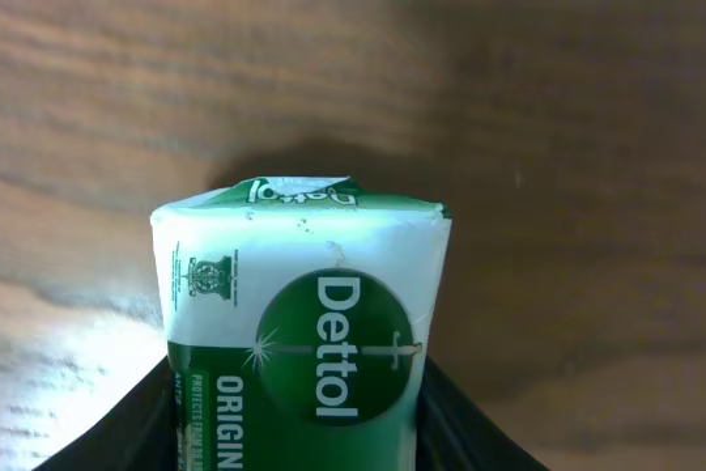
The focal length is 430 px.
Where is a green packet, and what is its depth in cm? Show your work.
Position in the image: (298, 259)
Edge pixels: (165, 323), (429, 323)
Span in the image = 429 - 165 = 264 px
Real span ≈ 4.4 cm
Distance from the camera = focal length * real span / span in the image = 430 * 4.4 / 264 = 7.2 cm
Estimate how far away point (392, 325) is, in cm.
6.9
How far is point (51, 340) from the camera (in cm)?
10.7
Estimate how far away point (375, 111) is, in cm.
10.8
